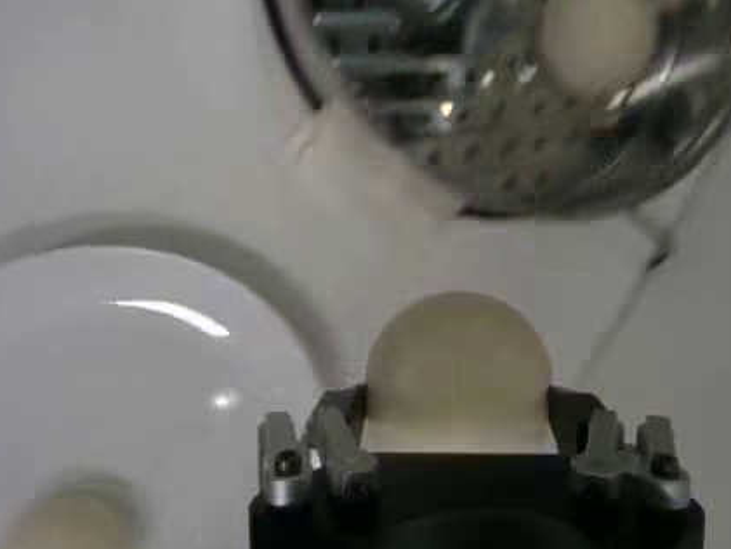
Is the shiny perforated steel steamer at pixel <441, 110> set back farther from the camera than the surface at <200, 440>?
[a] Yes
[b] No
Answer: [b]
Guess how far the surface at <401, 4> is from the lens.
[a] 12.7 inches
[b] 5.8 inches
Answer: [a]
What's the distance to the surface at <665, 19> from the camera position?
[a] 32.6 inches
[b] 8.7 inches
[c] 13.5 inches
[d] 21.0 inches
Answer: [c]
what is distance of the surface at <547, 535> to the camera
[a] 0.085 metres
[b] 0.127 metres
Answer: [b]
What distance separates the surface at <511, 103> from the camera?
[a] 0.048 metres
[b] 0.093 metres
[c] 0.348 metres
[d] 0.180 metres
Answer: [c]
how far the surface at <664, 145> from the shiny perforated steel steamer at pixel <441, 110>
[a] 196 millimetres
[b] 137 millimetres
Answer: [b]
